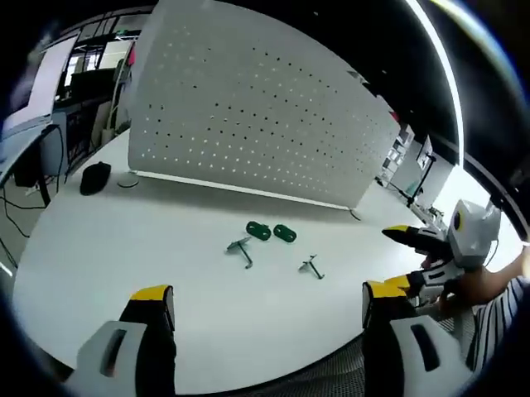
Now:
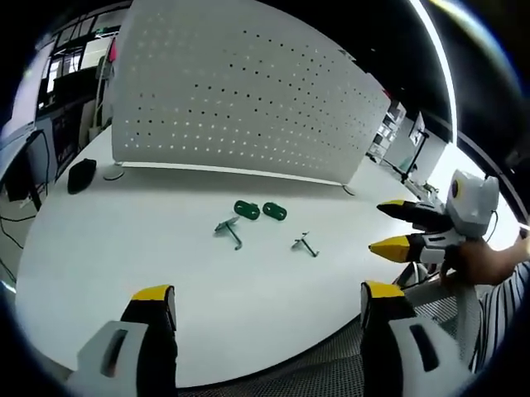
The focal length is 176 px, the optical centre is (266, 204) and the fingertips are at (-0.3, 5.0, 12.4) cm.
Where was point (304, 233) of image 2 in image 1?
[312, 256]
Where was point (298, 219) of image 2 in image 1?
[307, 242]
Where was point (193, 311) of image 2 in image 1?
[199, 323]
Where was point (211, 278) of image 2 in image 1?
[220, 294]
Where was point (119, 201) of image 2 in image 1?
[133, 210]
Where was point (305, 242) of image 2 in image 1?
[312, 265]
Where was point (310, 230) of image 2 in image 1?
[317, 253]
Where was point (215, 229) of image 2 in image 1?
[227, 247]
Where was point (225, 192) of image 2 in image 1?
[238, 211]
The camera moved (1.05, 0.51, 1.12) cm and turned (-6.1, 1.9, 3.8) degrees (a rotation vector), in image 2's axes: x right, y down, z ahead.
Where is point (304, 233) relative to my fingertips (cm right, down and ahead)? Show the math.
Same point in image 1: (312, 256)
Lens distortion: small
Without the rotation = (312, 256) rotated by (6.1, -1.9, -3.8) degrees = (307, 233)
Parallax in x = 307 - 304 = 3 px, too small to triangulate
Depth: about 29.4 cm
Right of the camera: about 6.6 cm
Down from the camera: about 5.0 cm
From the fingertips = (right, down, depth) - fingertips = (6.6, 5.0, 29.4) - (-0.3, 5.0, 12.4) = (6.9, 0.0, 17.0) cm
Between the fingers? no
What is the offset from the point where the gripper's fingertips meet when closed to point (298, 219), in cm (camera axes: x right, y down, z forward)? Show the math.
Same point in image 1: (307, 242)
Lens distortion: small
Without the rotation = (307, 242) rotated by (6.1, -1.9, -3.8) degrees = (302, 220)
Parallax in x = 302 - 298 = 4 px, too small to triangulate
Depth: about 34.4 cm
Right of the camera = (x - centre x) * depth / focal length = (298 - 266) * 34.4 / 176 = 6.3 cm
Down from the camera = (y - centre y) * depth / focal length = (219 - 204) * 34.4 / 176 = 2.9 cm
From the fingertips = (right, down, depth) - fingertips = (6.3, 2.9, 34.4) - (-0.3, 5.0, 12.4) = (6.6, -2.1, 22.0) cm
Between the fingers? no
